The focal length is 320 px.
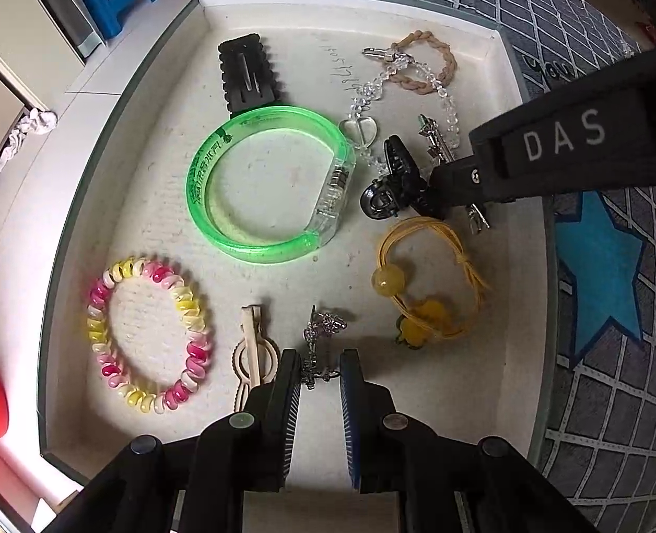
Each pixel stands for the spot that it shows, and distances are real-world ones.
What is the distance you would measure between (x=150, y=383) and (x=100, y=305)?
4.6 cm

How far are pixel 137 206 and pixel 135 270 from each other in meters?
0.039

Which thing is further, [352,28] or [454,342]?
[352,28]

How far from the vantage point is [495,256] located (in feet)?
0.464

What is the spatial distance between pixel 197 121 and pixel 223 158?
0.036 meters

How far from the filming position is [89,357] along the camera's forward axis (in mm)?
124

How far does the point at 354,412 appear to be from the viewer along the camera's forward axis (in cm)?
8.0

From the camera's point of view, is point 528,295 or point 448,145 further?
point 448,145

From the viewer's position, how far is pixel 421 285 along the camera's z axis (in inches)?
5.39

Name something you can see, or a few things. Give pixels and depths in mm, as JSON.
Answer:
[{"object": "small silver charm", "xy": [311, 335], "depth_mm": 131}, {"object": "shallow white tray", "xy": [501, 286], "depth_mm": 138}]

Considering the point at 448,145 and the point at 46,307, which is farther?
the point at 448,145

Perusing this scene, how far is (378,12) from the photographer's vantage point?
0.532 feet

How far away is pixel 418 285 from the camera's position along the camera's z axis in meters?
0.137

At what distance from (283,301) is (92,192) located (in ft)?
0.352

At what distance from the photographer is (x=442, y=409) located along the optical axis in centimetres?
12.5

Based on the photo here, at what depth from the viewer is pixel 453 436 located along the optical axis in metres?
0.123

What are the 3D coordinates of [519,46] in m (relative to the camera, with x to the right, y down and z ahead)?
(0.166, -0.190, 0.192)

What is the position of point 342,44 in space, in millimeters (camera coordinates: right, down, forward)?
(10, -143, 172)
